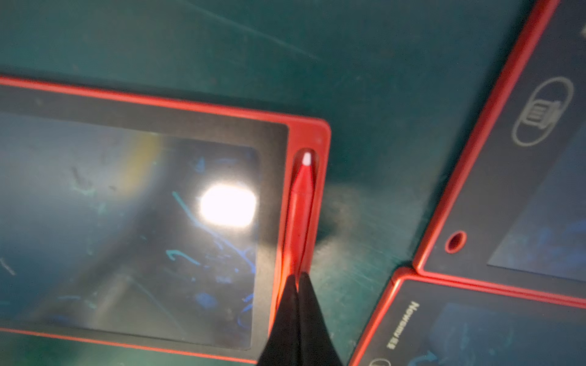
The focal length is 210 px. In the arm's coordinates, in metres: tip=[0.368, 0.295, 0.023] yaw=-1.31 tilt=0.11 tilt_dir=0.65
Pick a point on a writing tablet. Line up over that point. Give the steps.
Writing tablet: at (145, 186)
Spot straight below the gripper: (303, 274)
Error right in the image ≈ -0.066 m
Error up in the image ≈ 0.047 m
Image right, in the arm's axes = (cos(yaw), sin(yaw)) = (cos(-1.31), sin(-1.31)) = (0.258, -0.966)
Image up, in the arm's axes = (-sin(yaw), cos(yaw)) = (0.966, 0.258)
Move = error right * image right + error up * image up = -0.066 * (0.258, -0.966) + 0.047 * (0.966, 0.258) = (0.028, 0.076) m
New position = tip + move = (0.368, 0.295) + (0.028, 0.076) = (0.396, 0.371) m
Distance to move = sqrt(0.028^2 + 0.076^2) = 0.081 m
Lined up already (within 0.02 m)? 0.081 >= 0.02, so no
